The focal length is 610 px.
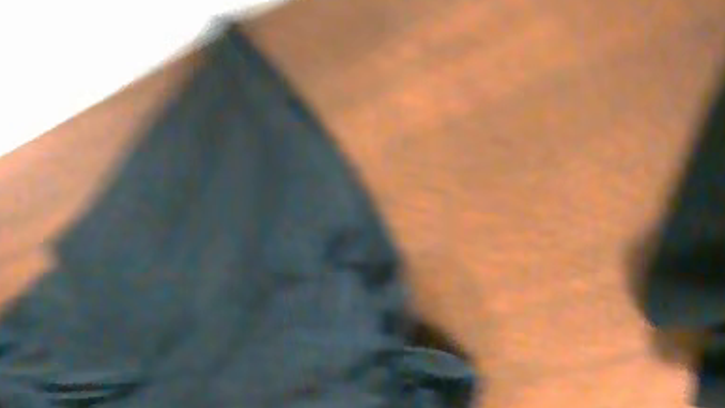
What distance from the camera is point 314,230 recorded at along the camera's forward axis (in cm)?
46.1

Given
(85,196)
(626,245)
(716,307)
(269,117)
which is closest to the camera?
(716,307)

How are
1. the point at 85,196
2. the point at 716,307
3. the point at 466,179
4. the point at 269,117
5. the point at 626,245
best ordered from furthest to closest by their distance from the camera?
the point at 85,196, the point at 269,117, the point at 466,179, the point at 626,245, the point at 716,307

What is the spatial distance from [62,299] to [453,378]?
379 millimetres

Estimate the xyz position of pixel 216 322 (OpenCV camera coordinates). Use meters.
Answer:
(-0.114, 0.093, 0.481)

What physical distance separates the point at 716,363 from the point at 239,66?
408 millimetres

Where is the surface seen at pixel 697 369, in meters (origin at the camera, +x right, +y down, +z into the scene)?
(0.192, 0.095, 0.332)

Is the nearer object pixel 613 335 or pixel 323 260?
pixel 613 335

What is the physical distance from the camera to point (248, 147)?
500 mm

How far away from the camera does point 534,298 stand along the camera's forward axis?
38.2 cm

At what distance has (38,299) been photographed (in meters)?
0.584

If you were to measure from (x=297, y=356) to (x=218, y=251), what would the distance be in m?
0.117

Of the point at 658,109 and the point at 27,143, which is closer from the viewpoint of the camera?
the point at 658,109

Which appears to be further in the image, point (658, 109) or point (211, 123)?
point (211, 123)

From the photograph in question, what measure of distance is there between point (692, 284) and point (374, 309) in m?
0.200

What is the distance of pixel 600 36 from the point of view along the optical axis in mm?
389

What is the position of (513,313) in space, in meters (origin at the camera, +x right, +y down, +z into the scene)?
(0.098, 0.071, 0.387)

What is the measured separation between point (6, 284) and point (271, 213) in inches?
12.31

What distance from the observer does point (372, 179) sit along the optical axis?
44.6 centimetres

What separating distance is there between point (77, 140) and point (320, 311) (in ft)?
1.021

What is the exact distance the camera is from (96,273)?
55.4cm

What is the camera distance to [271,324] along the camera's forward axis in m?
0.456

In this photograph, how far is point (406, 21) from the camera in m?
0.453
